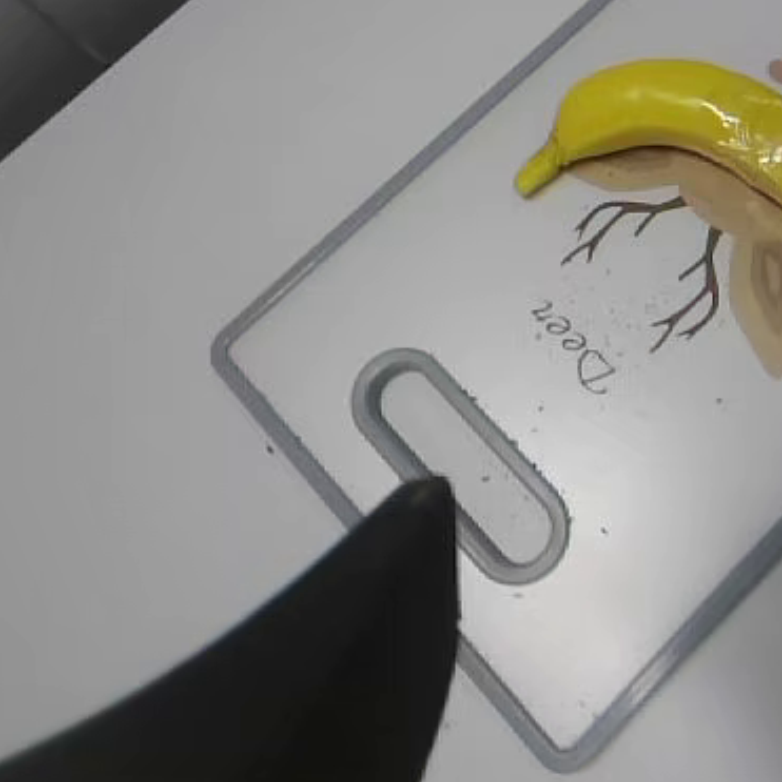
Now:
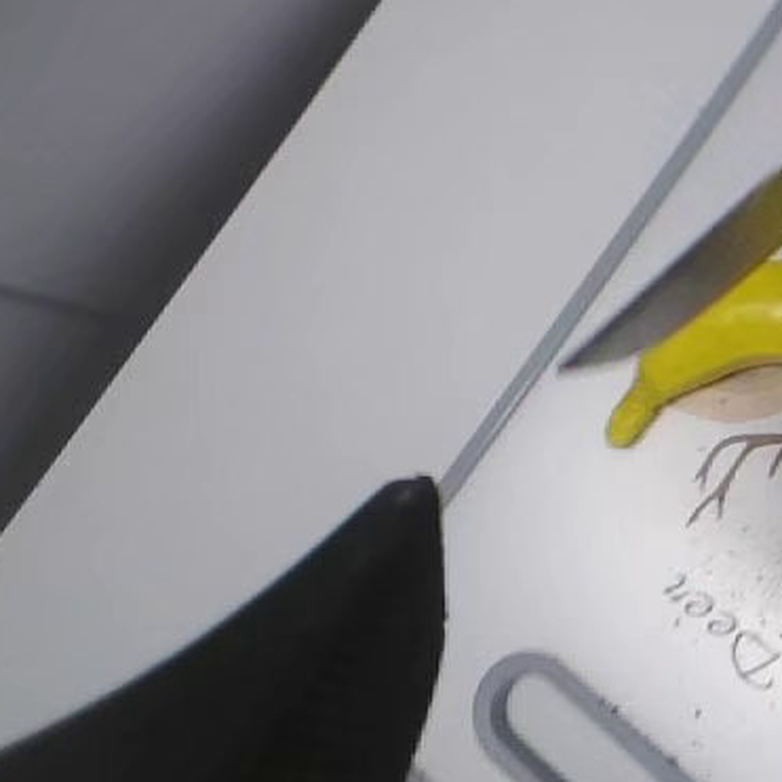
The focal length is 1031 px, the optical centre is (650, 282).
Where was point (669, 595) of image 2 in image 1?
[535, 316]
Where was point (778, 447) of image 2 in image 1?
[646, 214]
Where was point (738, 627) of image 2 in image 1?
[587, 345]
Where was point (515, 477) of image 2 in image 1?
[426, 209]
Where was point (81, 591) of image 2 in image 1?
[18, 250]
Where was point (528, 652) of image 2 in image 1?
[408, 348]
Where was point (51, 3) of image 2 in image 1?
out of view
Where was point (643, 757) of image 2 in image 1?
[489, 437]
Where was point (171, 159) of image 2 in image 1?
out of view
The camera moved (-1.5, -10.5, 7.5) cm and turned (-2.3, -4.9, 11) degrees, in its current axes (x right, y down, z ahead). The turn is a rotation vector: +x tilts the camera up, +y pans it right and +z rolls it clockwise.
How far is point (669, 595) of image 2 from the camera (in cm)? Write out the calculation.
Same point in image 1: (535, 316)
Lens distortion: small
Corrected for the turn = (535, 316) rotated by (2.3, 4.9, -11) degrees = (628, 288)
Disparity in y = 288 - 595 = -307 px
Pixels from centre = 288 - 282 = 6 px
Depth = (focal length · move down - pixels from centre · move ahead) / disparity = (1031 · (-10.5) - 6 · 7.5) / (-307) = (-10825.5 - 45) / (-307) = -10870.5 / (-307) = 35.4 cm
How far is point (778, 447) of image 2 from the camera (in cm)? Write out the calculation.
Same point in image 1: (646, 214)
Lens distortion: small
Corrected for the turn = (646, 214) rotated by (2.3, 4.9, -11) degrees = (717, 166)
Disparity in y = 166 - 447 = -281 px
Pixels from centre = 166 - 282 = -116 px
Depth = (focal length · move down - pixels from centre · move ahead) / disparity = (1031 · (-10.5) - (-116) · 7.5) / (-281) = (-10825.5 - (-870)) / (-281) = -9955.5 / (-281) = 35.4 cm
